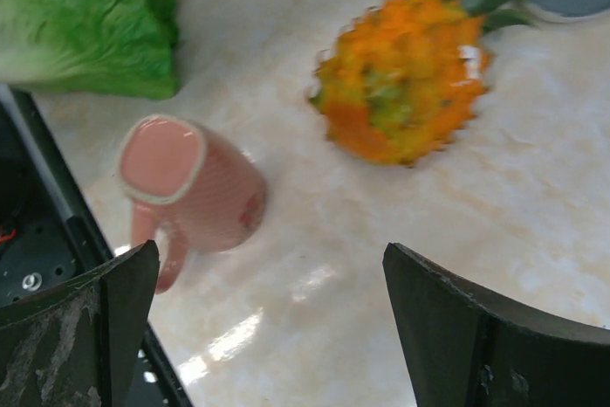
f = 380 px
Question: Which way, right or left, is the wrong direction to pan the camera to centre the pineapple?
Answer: Left

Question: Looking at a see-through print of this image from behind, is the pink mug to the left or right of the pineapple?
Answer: Right

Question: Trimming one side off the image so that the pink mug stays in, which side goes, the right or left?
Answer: Right

